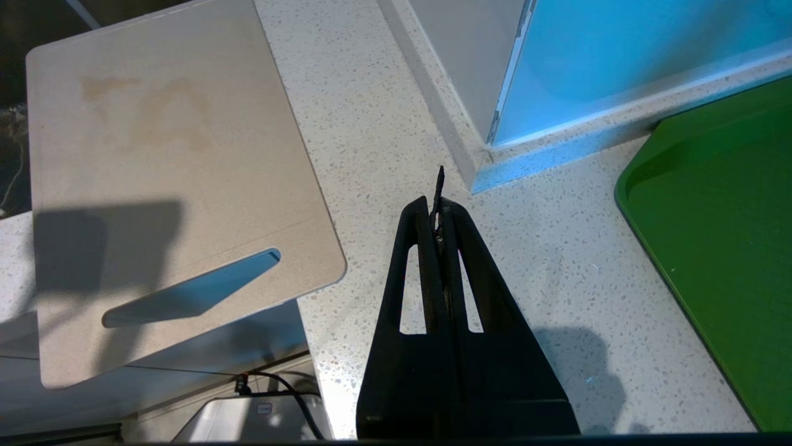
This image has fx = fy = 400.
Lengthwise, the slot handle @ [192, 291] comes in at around 13.7 centimeters.
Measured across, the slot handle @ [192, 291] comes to 3.1 centimeters.
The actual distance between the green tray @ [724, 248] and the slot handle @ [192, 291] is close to 44.7 centimeters.
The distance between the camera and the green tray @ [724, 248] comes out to 33.1 centimeters.
